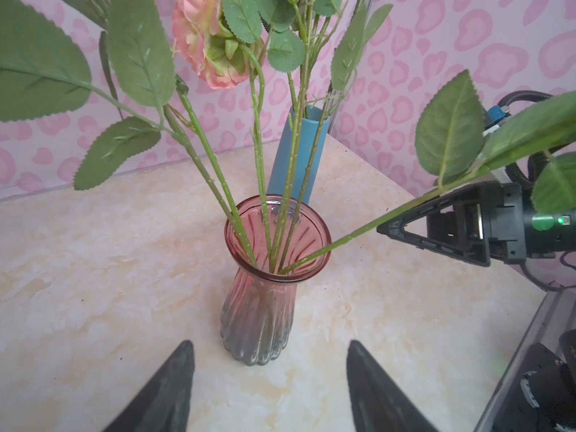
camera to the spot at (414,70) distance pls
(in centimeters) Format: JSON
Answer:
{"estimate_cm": 68.7}
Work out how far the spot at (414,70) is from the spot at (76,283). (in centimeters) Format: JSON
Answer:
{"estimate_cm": 88.4}
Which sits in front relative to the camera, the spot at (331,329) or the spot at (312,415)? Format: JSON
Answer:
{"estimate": "spot at (312,415)"}
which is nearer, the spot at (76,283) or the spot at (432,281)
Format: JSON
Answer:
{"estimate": "spot at (76,283)"}
